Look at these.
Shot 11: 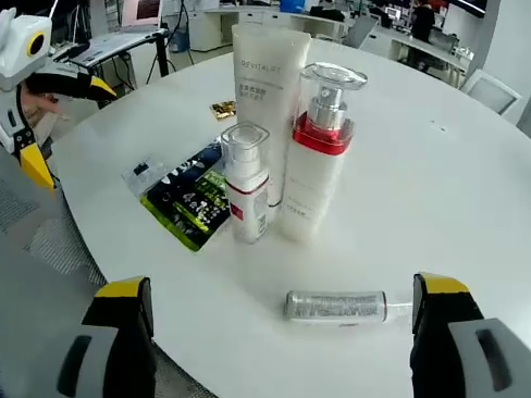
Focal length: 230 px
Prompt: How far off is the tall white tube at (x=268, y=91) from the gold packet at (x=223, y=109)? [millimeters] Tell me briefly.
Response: Roughly 295 mm in a straight line.

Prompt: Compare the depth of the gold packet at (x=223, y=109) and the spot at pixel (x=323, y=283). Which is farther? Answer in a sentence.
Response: The gold packet at (x=223, y=109) is further.

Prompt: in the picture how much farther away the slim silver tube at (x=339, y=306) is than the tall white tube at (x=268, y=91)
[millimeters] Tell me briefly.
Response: By about 23 mm.

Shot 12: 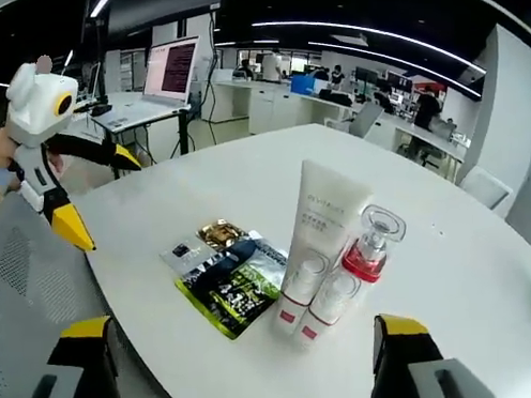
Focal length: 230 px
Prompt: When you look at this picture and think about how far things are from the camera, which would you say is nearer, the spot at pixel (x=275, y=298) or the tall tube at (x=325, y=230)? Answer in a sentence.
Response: The tall tube at (x=325, y=230) is nearer.

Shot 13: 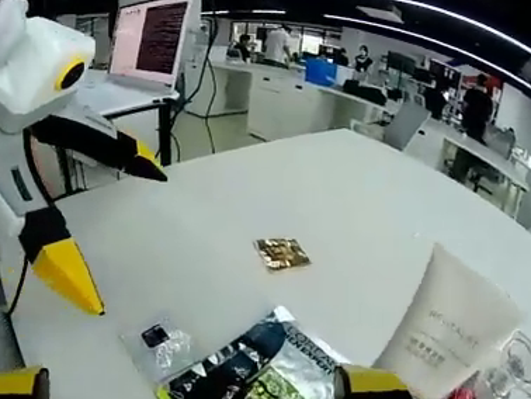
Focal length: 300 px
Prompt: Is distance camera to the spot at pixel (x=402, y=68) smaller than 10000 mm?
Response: Yes.

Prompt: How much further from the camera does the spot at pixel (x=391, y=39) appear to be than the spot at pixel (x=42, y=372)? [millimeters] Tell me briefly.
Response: 4566 mm behind.

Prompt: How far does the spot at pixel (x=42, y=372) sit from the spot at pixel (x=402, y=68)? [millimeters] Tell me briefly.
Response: approx 5683 mm

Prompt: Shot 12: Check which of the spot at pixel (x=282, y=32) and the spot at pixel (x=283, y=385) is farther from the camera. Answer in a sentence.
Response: That would be the spot at pixel (x=282, y=32).

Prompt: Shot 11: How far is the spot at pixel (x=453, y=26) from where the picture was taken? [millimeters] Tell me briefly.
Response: 2453 mm or so.

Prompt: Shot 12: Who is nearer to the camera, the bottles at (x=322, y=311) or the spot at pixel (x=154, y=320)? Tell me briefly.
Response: the bottles at (x=322, y=311)

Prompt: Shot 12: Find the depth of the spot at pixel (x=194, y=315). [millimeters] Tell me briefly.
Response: 236 mm or so.

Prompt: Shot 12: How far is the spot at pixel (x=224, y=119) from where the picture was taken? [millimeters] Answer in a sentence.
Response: The spot at pixel (x=224, y=119) sits about 3640 mm away.

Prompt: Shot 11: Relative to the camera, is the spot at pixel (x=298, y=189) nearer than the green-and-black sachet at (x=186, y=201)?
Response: Yes.

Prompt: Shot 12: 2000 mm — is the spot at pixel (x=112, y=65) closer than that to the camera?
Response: No.

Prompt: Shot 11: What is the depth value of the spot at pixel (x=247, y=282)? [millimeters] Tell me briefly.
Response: Approximately 204 mm.

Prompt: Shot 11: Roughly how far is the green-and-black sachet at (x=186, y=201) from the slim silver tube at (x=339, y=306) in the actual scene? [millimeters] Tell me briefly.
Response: 197 mm or so.

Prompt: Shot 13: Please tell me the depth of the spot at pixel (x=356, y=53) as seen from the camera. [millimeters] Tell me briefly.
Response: 5097 mm from the camera.

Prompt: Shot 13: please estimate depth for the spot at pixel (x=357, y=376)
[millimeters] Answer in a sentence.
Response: It's 89 mm away.

